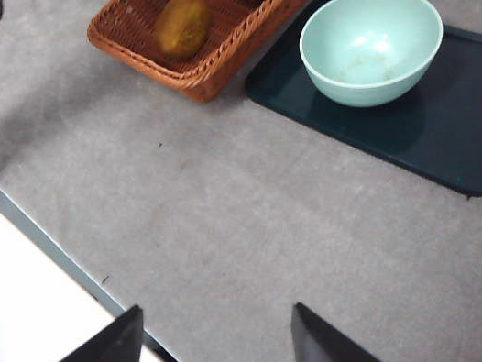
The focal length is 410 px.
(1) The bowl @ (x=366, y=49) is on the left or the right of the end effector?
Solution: right
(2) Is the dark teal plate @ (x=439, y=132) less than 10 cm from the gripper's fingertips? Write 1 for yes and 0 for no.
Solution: 0
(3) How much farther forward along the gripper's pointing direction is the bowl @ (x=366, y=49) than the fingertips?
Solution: 354 mm
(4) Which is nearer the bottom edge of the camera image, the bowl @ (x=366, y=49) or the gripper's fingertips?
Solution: the gripper's fingertips
